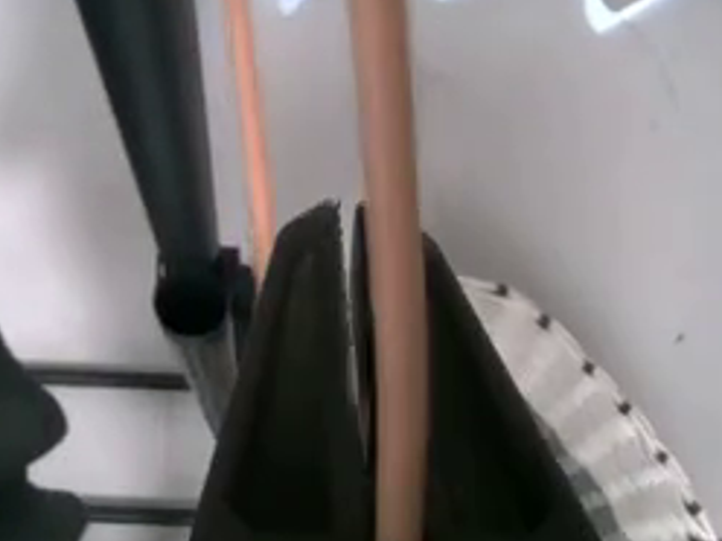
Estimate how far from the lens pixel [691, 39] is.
Close to 117.8 cm.
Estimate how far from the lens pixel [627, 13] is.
Close to 117.6 cm.
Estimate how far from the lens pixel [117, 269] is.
Close to 103.1 cm.
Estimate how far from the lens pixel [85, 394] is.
Close to 99.5 cm.
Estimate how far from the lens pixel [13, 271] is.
Close to 101.8 cm.
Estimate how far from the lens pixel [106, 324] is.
Close to 101.6 cm.
